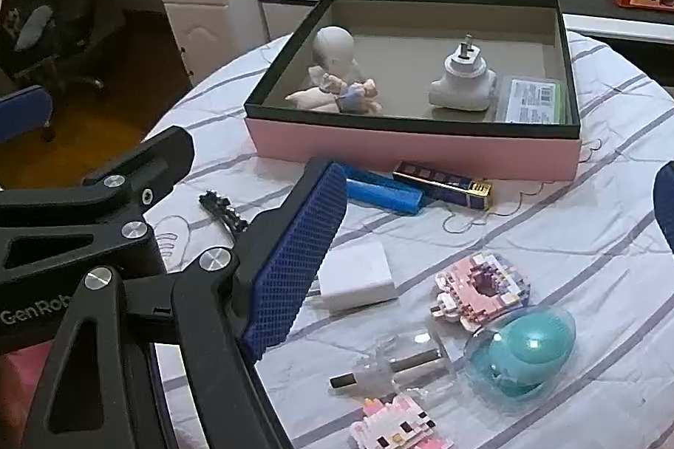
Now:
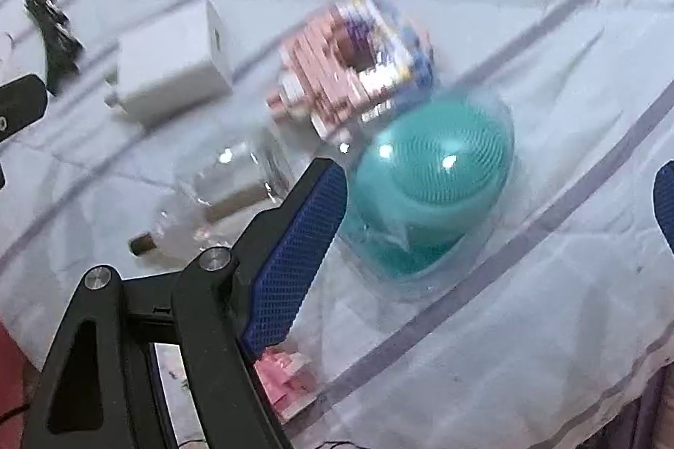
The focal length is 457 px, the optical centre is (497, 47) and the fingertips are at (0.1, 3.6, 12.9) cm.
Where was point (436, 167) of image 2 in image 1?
[532, 344]
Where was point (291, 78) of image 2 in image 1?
[447, 297]
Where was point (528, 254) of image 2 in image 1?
[580, 391]
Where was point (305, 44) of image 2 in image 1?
[455, 278]
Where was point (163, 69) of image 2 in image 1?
[355, 283]
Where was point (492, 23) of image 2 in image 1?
[562, 267]
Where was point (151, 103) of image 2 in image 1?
[344, 301]
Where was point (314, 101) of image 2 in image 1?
[463, 310]
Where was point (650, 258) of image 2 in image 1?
[650, 395]
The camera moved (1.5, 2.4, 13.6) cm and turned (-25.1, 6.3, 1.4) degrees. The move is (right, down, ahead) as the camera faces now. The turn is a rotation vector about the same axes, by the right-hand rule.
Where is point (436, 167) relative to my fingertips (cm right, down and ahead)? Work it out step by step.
Same point in image 1: (532, 344)
Lens distortion: too large to triangulate
Depth by eye: about 12.8 cm
Right of the camera: about -1.8 cm
Down from the camera: about 3.5 cm
Offset = (right, down, depth) - fingertips = (-1.8, 3.5, 12.8) - (0.1, 3.6, 12.9) = (-1.9, -0.1, -0.1) cm
Between the fingers? yes
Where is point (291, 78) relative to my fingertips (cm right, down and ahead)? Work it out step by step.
Same point in image 1: (447, 297)
Lens distortion: too large to triangulate
Depth by eye: about 15.0 cm
Right of the camera: about -7.3 cm
Down from the camera: about 1.1 cm
Offset = (right, down, depth) - fingertips = (-7.3, 1.1, 15.0) - (0.1, 3.6, 12.9) = (-7.4, -2.5, 2.1) cm
Between the fingers? no
